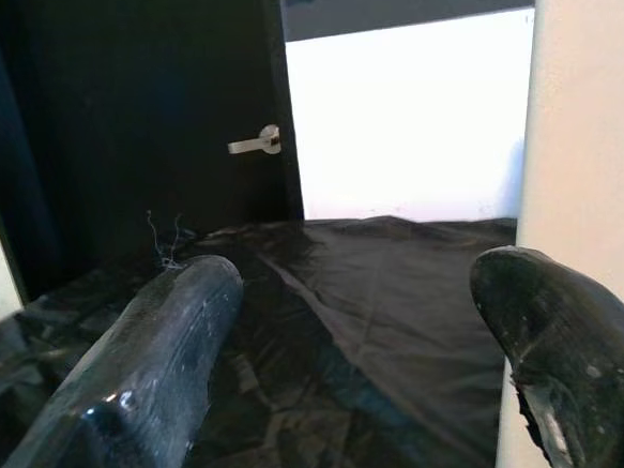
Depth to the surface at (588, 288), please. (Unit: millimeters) about 70 millimeters
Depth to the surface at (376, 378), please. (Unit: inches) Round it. about 13 inches
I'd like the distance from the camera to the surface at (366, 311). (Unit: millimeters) about 431 millimeters
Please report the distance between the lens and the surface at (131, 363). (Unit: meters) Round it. about 0.06 meters
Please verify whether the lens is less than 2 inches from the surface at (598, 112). no
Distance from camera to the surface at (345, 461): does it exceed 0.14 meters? yes
